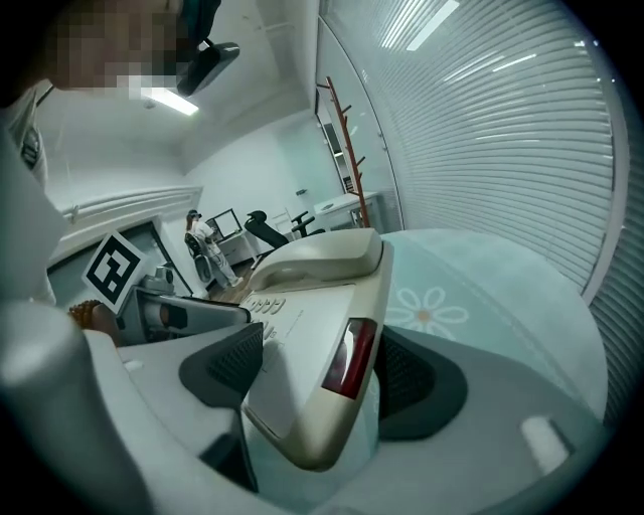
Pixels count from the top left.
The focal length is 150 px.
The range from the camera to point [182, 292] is 2.411 metres.
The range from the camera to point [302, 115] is 2.190 metres.
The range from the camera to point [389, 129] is 0.716 metres.
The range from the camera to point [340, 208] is 1.299 metres.
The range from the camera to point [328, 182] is 2.698 metres.
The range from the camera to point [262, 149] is 2.426 metres.
